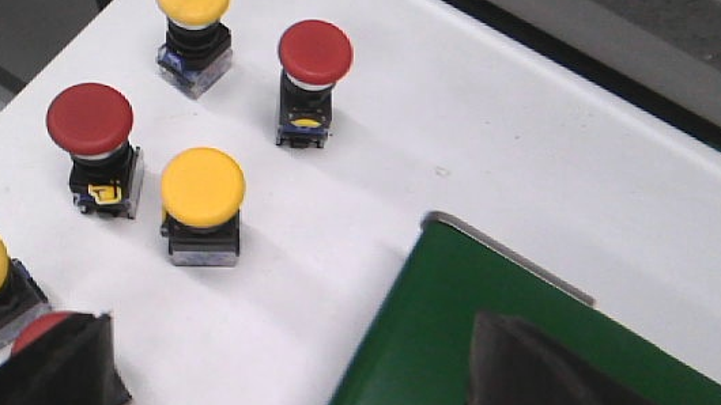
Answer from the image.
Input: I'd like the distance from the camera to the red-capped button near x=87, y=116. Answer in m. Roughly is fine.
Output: I'd say 0.30 m.
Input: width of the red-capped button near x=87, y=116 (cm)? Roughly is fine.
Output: About 4 cm, judging by the image.
